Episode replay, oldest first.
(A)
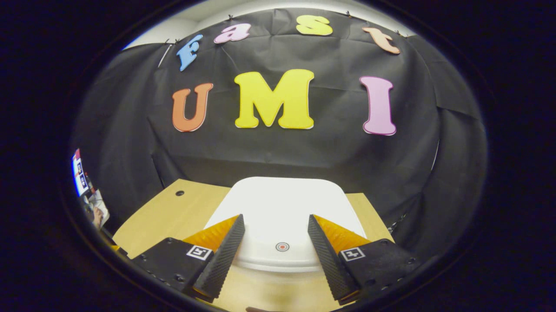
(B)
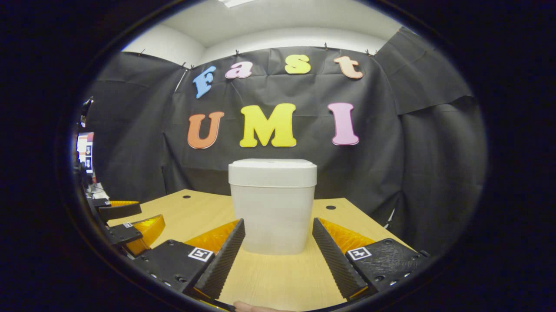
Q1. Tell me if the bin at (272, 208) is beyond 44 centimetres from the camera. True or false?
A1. False

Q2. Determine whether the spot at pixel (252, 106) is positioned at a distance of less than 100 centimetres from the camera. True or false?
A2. True

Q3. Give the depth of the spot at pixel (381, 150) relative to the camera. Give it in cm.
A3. 70.0 centimetres

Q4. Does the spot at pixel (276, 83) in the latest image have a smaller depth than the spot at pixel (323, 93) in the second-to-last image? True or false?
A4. False

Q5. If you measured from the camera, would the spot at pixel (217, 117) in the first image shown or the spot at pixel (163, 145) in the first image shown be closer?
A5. The spot at pixel (217, 117) in the first image shown

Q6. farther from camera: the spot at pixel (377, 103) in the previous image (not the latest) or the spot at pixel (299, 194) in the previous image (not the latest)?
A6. The spot at pixel (377, 103) in the previous image (not the latest)

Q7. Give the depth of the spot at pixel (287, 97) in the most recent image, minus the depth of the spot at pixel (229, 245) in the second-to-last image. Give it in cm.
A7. 72.1 centimetres

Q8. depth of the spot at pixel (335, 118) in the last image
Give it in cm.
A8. 74.5 centimetres

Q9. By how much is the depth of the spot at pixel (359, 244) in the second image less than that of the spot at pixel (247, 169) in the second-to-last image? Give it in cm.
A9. 59.7 centimetres

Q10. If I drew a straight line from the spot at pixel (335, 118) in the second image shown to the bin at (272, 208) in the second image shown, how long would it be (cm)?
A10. 70.7 centimetres

